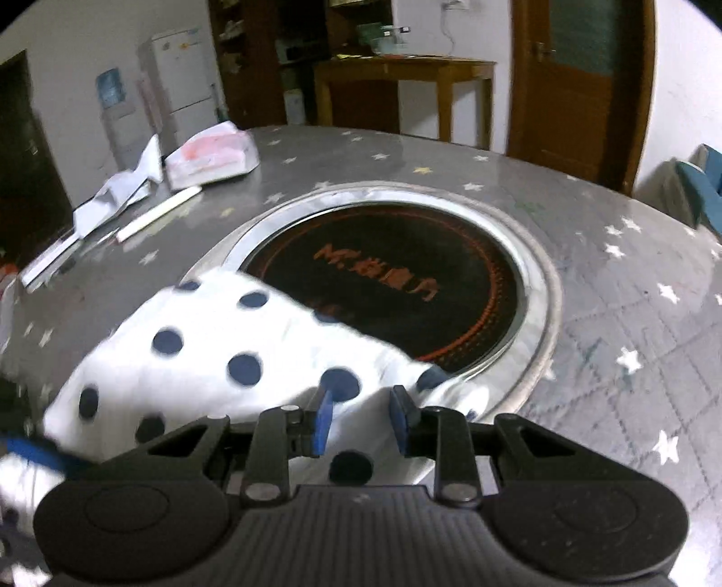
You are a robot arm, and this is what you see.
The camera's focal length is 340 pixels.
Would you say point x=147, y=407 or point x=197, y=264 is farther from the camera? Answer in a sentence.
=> Point x=197, y=264 is the farther one.
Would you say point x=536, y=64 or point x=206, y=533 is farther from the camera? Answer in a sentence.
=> Point x=536, y=64 is the farther one.
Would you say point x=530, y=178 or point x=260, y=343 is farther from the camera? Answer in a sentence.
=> Point x=530, y=178 is the farther one.
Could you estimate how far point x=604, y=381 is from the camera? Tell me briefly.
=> Roughly 6.7 inches from the viewpoint.
